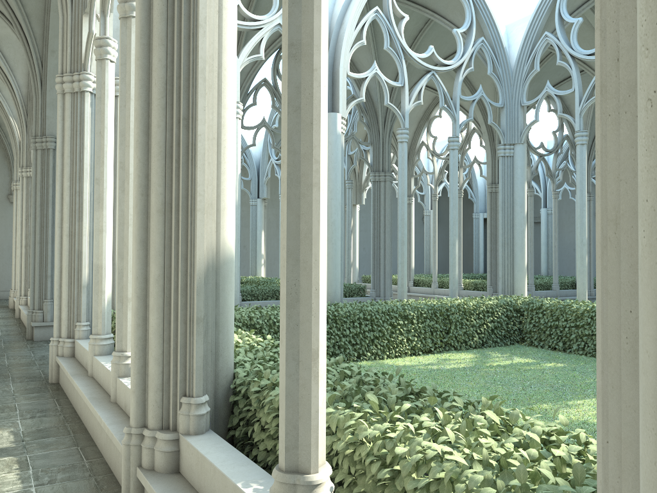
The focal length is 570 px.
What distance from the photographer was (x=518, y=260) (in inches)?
464

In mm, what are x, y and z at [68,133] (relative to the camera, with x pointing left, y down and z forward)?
(3434, -1495, 7509)

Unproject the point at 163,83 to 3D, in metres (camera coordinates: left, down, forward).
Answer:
(1.03, -1.02, 3.55)

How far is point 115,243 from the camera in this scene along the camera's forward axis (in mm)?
7618

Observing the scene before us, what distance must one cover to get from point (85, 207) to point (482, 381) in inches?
221

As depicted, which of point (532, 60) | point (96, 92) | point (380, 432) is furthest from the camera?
point (532, 60)

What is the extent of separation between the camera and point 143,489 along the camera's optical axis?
11.5 feet

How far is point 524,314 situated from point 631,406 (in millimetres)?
10068

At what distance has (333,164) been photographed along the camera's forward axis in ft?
30.9

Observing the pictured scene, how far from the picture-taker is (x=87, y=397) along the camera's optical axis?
5253 mm

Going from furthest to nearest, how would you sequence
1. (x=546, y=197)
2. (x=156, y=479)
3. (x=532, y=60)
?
(x=546, y=197), (x=532, y=60), (x=156, y=479)

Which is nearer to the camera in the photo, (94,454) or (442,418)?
(442,418)

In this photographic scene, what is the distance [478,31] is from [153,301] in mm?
10762

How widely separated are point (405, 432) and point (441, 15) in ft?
38.8

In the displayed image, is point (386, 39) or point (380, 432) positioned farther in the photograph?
point (386, 39)

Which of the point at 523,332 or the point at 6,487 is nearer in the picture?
the point at 6,487

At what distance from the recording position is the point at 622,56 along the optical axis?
3.44ft

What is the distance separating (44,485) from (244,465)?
209cm

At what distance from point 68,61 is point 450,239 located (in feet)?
23.8

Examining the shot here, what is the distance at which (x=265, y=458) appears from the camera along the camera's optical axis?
3.37 meters

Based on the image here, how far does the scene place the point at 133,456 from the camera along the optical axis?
3.51 meters

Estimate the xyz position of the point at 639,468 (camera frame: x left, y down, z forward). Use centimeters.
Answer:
(-53, 38, 97)

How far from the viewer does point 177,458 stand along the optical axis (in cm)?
342
